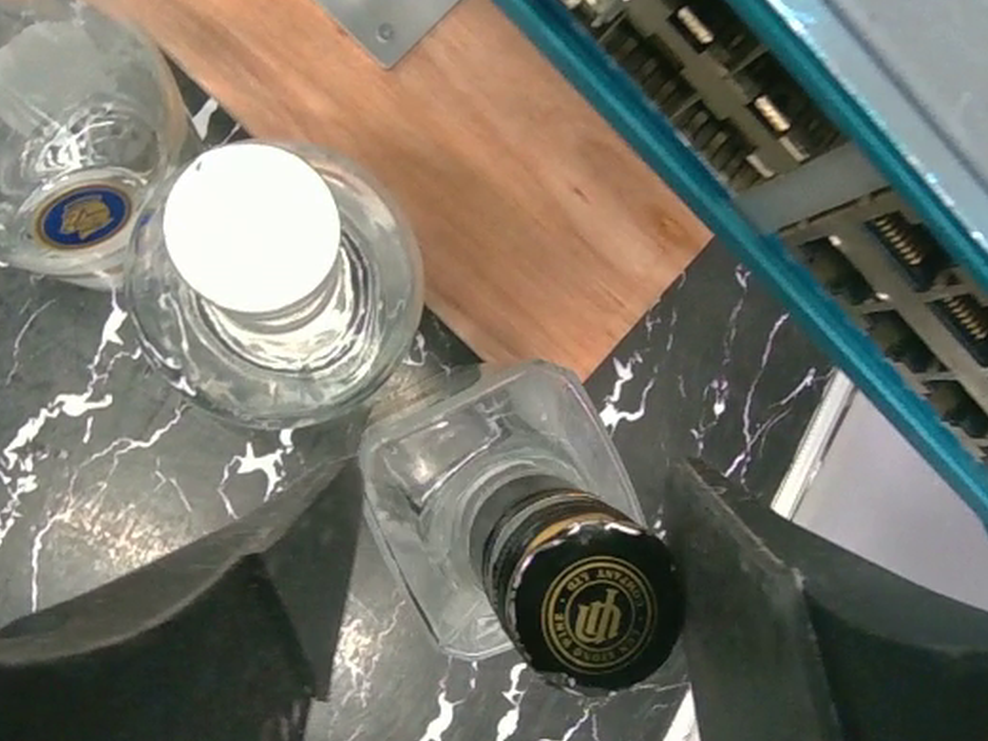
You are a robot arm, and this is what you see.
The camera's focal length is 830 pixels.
Q1. In this image, is the black cap at pixel (584, 584) narrower than 0.02 metres? Return a boolean.
A1. false

Q2. Checking: how far is the black cap at pixel (584, 584) from my camera right now? No need to be exact.
A2. 0.12 metres

